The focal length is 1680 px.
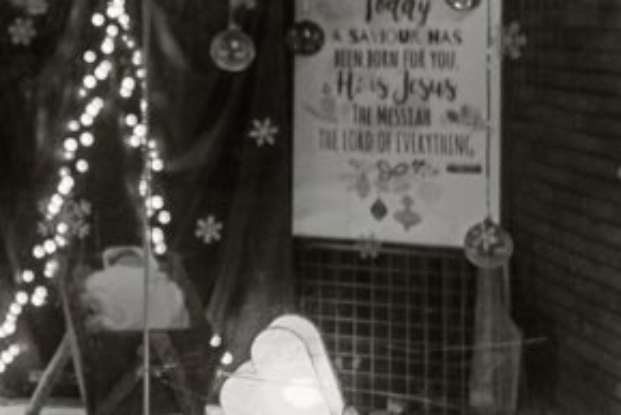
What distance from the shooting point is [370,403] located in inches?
171

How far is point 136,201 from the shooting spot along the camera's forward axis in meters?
4.20

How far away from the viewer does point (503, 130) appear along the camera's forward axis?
4.33 metres

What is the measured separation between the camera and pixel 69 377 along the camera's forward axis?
13.7 ft

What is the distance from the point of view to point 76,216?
4.21 m

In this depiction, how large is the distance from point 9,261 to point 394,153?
102 cm

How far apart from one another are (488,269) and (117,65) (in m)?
1.09

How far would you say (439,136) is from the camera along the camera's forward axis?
432cm

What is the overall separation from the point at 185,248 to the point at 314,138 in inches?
16.9

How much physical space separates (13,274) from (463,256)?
1.15m

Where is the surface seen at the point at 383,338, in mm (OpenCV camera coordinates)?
(185, 335, 4374)

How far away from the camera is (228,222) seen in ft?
13.9

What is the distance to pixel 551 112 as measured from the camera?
4.37 metres

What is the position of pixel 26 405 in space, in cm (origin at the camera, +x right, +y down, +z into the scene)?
(-71, 50, 419)

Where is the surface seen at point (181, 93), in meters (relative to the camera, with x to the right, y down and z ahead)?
(-0.32, -0.28, 4.20)

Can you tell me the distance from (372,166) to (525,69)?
18.0 inches

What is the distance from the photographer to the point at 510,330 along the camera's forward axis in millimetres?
4430

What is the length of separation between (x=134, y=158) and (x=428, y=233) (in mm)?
783
